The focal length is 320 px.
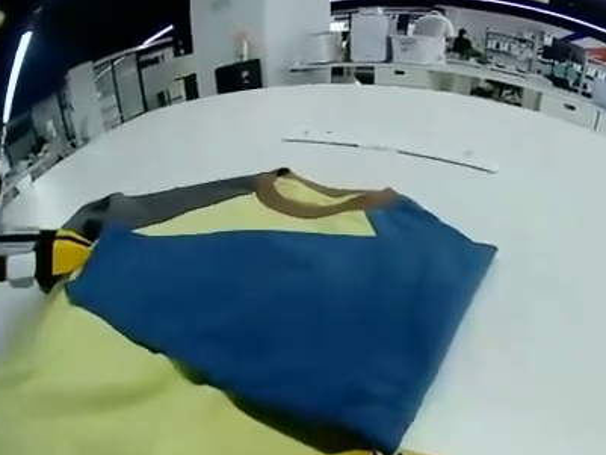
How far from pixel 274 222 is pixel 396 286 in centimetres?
11.9

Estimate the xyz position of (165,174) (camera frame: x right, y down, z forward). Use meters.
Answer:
(-0.211, -0.089, 0.454)

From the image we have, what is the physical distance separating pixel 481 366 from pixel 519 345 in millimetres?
29

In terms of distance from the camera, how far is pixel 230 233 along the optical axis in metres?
0.248

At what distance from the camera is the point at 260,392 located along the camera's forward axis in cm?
12.2

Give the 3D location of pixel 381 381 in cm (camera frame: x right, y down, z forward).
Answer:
(3.3, 6.7, 12.3)

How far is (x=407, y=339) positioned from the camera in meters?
0.142

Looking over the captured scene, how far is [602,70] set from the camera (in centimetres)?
308.1

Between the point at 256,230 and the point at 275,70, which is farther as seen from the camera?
the point at 275,70

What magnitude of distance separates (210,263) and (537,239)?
0.250 meters

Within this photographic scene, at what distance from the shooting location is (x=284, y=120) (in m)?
0.592

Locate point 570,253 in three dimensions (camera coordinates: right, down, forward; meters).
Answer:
(0.207, 0.009, 0.187)

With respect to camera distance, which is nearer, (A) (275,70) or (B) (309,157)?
(B) (309,157)

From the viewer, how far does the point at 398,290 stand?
17.0 cm

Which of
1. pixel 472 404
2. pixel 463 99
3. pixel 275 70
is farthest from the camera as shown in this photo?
pixel 275 70

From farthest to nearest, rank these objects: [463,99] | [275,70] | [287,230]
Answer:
[275,70]
[463,99]
[287,230]

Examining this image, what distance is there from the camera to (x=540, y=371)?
11.5 centimetres

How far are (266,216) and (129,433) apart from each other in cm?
19.0

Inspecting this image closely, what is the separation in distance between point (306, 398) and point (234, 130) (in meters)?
0.560

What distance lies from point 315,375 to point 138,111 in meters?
6.600

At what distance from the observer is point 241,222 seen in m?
0.265

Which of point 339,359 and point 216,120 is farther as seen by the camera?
point 216,120

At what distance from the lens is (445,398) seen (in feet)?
0.386
